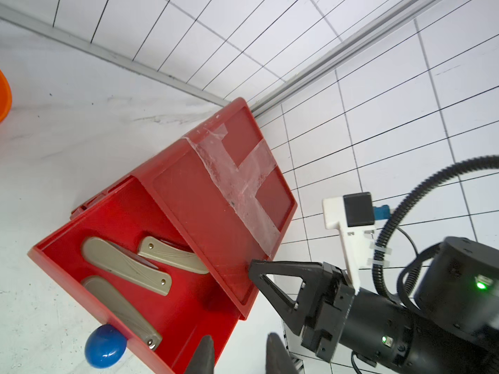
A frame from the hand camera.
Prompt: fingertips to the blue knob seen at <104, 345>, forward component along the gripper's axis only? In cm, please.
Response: 5.9 cm in the pointing direction.

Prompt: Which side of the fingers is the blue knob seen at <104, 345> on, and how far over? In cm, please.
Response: That's 9.9 cm to the left.

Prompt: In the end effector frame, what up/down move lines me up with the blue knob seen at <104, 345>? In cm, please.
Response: That's 8.6 cm down, gripper frame.

